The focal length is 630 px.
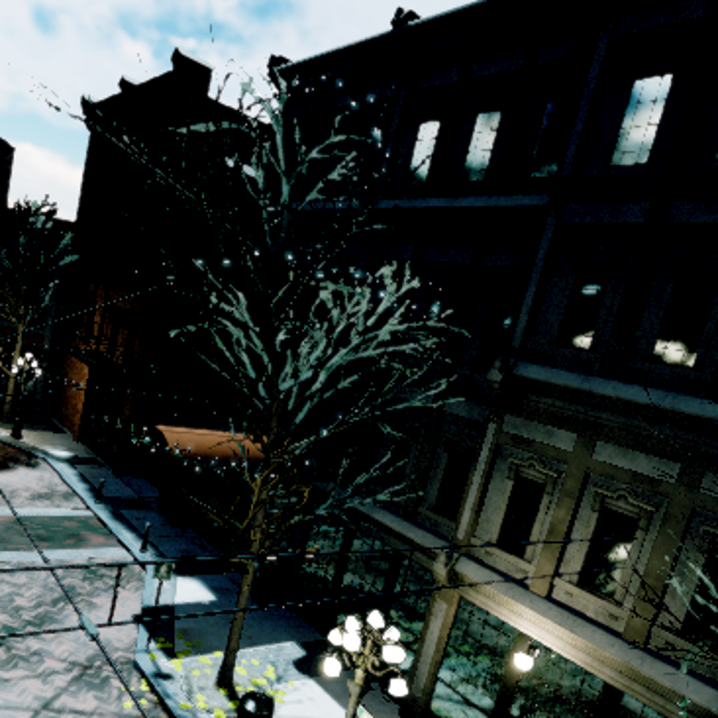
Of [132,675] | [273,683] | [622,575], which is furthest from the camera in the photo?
[273,683]

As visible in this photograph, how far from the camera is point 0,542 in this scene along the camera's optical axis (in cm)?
1532

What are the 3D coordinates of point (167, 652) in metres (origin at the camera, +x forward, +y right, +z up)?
(12.17, -4.04, -6.21)

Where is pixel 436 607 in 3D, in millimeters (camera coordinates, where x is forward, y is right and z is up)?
(12192, 1491, -4971)

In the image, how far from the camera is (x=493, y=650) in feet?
37.1

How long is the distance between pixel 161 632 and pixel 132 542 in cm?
509

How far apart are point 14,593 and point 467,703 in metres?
10.1

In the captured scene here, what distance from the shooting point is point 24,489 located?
19.6m

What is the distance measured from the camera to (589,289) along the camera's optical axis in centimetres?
1139

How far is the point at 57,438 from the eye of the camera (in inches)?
1047

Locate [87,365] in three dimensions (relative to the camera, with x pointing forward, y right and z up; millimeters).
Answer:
(26540, -12046, -391)

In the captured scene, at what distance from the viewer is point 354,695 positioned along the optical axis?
27.1 ft

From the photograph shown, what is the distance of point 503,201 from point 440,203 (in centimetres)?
156

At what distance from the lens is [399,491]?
14.0m

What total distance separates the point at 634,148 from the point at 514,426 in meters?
4.88

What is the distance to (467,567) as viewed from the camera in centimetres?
1158

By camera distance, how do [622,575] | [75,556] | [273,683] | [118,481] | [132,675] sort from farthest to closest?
1. [118,481]
2. [75,556]
3. [273,683]
4. [132,675]
5. [622,575]

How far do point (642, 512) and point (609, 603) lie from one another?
153 cm

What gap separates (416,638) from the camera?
507 inches

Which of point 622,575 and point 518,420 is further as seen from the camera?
point 518,420

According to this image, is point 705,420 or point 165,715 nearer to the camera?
point 705,420

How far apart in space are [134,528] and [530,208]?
46.6ft

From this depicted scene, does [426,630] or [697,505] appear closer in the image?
[697,505]
